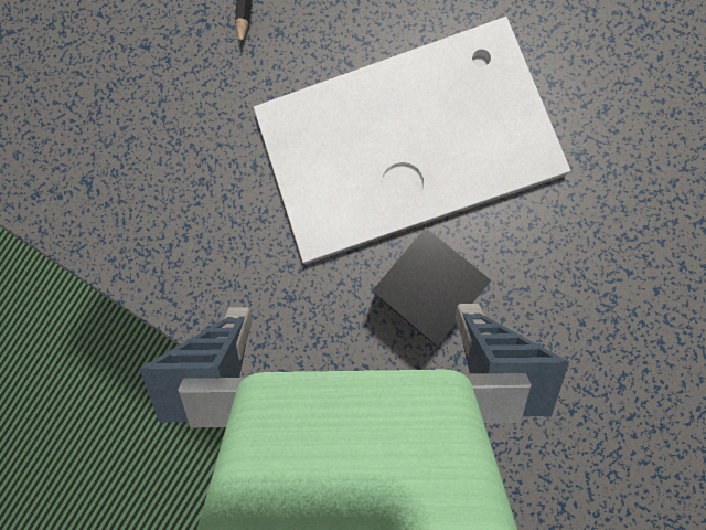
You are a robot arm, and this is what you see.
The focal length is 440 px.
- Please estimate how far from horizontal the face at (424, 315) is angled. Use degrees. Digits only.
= 0
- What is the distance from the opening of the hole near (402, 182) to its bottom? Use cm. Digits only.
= 0.4
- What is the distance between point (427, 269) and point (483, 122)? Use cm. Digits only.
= 10.9
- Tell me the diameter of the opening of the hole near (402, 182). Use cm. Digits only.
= 2.7
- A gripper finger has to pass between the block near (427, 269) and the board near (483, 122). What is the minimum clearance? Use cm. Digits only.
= 0.9
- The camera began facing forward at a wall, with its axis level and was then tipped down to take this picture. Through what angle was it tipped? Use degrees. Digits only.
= 82
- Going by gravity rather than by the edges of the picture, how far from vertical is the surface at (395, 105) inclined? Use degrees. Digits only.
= 90
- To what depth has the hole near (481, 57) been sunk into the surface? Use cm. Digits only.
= 0.7
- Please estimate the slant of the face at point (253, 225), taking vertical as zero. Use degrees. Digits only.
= 90
